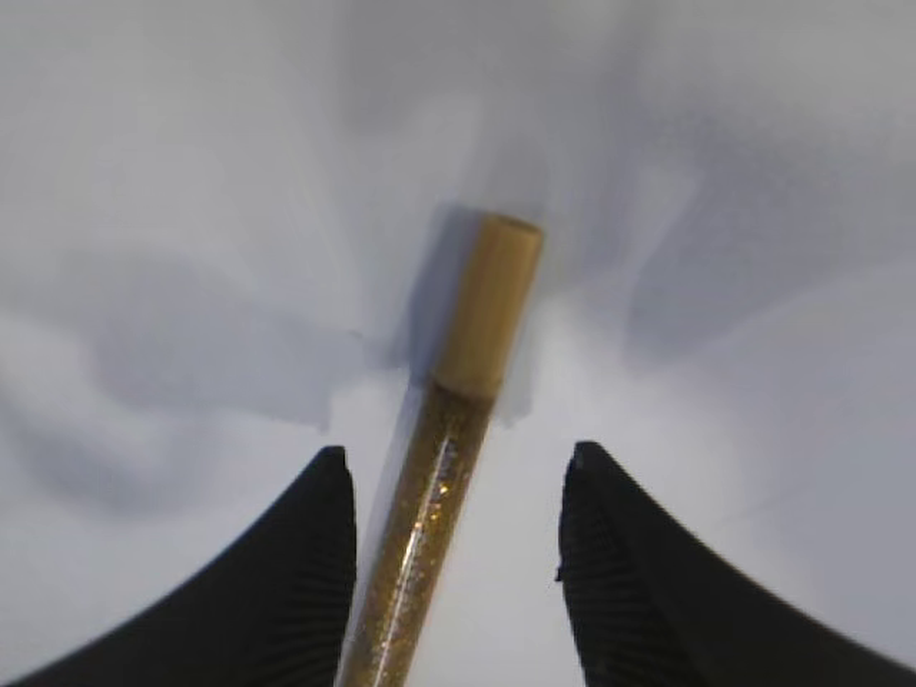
### how far away is the gold glue seen at 445,488 from the camera in this shot
Answer in metres. No need to be exact.
0.14 meters

### To get the gold glue seen at 445,488 straight ahead of the gripper, up or down in its camera view?
down

